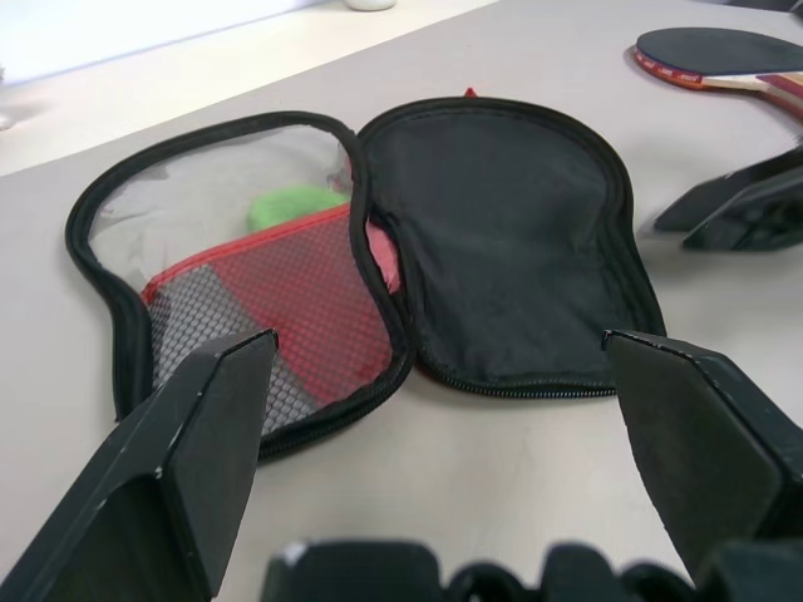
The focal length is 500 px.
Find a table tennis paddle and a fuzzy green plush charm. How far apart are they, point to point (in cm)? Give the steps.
Table tennis paddle: pixel (690, 57), depth: about 43.6 cm
Fuzzy green plush charm: pixel (282, 206), depth: about 29.5 cm
Gap across the image: about 36.6 cm
Depth gap = 43.6 - 29.5 = 14.1 cm
Total distance = sqrt(gap across the image^2 + depth gap^2) = sqrt(36.6^2 + 14.1^2) = 39.2 cm
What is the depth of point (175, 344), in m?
0.220
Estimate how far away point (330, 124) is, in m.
0.367
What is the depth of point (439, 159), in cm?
32.6
